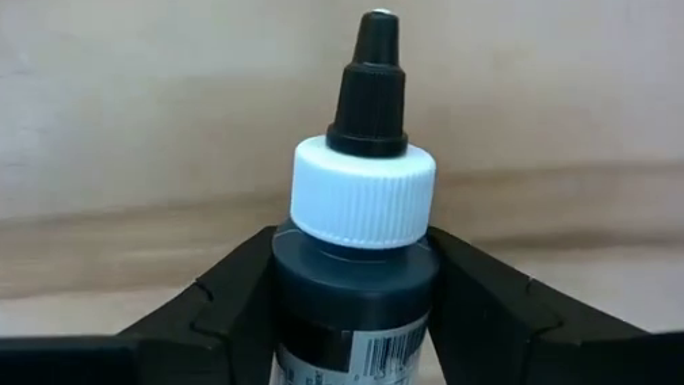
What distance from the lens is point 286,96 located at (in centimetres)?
9.0

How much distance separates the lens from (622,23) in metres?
0.09

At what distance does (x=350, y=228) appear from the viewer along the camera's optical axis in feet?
0.25

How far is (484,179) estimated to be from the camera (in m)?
0.10

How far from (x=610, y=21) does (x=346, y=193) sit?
0.202ft

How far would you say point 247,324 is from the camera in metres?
0.07

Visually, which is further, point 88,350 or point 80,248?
point 80,248

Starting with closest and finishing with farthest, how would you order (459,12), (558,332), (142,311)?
(558,332)
(459,12)
(142,311)

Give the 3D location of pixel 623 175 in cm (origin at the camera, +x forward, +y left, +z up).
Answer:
(9.6, -5.9, 0.4)

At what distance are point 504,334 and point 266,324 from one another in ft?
0.13

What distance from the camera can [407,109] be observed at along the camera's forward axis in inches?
3.59

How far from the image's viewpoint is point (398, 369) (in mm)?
84

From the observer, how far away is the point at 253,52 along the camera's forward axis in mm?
87

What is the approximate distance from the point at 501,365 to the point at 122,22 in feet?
0.30

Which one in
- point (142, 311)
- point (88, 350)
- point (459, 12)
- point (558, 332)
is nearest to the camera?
point (88, 350)

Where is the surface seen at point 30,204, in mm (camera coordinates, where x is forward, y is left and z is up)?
(97, 72, -3)

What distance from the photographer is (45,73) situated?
8.8 cm

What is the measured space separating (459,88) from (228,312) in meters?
0.06

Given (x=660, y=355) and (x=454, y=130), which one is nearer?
(x=660, y=355)

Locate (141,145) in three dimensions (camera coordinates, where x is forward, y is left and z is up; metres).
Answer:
(0.093, 0.044, 0.010)

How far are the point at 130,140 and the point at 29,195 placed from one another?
2.9cm

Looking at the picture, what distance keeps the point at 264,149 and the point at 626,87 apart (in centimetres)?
7.4

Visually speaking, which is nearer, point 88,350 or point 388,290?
point 88,350
